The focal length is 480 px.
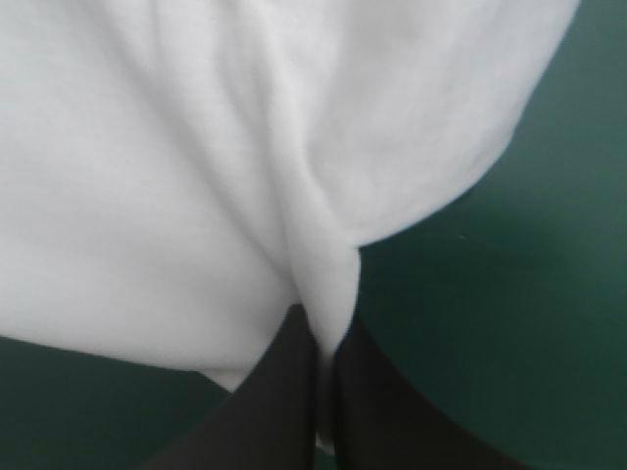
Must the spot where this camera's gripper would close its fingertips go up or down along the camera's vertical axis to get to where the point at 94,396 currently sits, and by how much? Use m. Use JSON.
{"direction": "down", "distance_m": 0.028}

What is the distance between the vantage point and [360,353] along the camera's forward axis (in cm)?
9.2

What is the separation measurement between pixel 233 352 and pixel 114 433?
6.2 centimetres

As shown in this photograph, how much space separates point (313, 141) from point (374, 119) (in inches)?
0.62

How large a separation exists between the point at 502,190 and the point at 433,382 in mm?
60

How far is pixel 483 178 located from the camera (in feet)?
0.405

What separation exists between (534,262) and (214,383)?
0.101m

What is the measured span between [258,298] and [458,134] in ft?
0.220

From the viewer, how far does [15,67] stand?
0.128 meters

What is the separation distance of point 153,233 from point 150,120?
3.1 cm

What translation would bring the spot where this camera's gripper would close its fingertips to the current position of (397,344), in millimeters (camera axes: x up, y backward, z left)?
(-6, -18, -23)

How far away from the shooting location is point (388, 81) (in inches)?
4.48

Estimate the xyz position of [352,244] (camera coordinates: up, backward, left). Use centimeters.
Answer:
(-0.8, -11.8, -1.0)

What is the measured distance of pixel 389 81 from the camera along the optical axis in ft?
0.373

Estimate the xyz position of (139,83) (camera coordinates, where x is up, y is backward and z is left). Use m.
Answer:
(0.033, -0.125, 0.044)

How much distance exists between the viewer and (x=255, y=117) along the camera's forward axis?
119 mm

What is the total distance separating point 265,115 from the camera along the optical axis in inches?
4.64

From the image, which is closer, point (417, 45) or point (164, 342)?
point (417, 45)

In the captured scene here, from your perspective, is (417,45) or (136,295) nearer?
(417,45)

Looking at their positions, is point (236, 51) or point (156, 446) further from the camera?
point (156, 446)

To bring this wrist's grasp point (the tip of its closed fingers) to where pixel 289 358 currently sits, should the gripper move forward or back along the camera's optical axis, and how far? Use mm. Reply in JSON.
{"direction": "back", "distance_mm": 31}

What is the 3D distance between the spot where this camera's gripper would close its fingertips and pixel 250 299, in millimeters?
23

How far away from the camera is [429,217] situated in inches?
5.04

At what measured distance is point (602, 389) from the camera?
135 mm

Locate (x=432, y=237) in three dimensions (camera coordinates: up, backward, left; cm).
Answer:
(-0.7, -12.9, -3.2)
